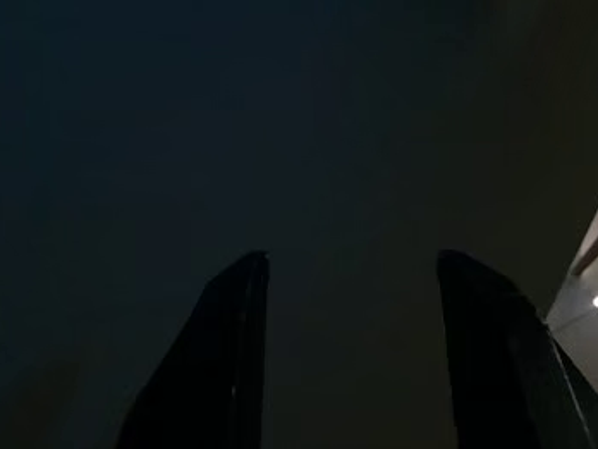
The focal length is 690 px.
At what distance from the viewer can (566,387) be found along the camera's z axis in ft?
0.24

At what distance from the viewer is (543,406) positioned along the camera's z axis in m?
0.07

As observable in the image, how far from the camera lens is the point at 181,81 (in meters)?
0.18

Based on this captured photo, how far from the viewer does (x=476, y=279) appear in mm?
93

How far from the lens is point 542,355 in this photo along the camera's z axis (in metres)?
0.08

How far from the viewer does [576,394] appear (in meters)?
0.07
